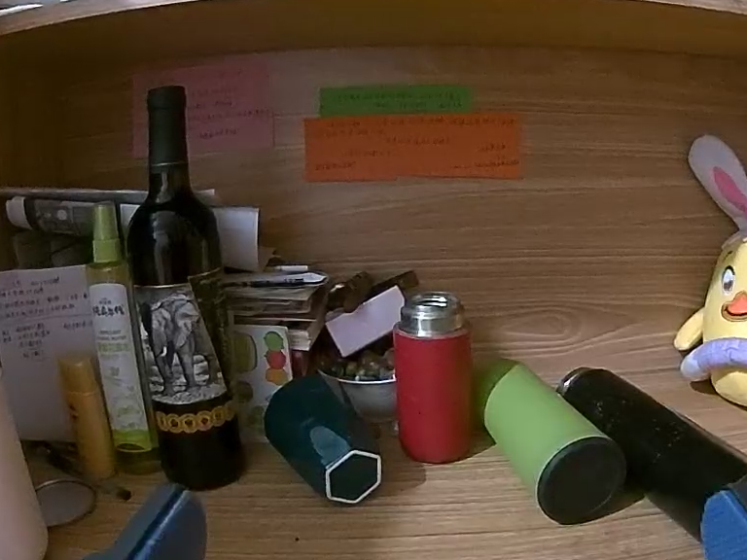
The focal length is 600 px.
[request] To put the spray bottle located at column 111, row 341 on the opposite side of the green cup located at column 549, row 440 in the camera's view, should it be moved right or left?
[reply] right
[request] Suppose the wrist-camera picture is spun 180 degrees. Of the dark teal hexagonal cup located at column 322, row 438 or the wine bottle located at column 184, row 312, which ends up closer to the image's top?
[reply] the dark teal hexagonal cup
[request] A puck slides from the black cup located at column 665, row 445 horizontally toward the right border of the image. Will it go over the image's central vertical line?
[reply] no
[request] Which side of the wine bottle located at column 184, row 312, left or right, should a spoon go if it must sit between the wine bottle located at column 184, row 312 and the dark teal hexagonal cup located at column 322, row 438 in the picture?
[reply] right
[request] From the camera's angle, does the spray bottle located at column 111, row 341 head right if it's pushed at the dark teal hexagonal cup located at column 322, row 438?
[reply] yes
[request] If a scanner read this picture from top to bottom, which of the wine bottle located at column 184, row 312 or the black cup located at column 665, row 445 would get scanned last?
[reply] the black cup
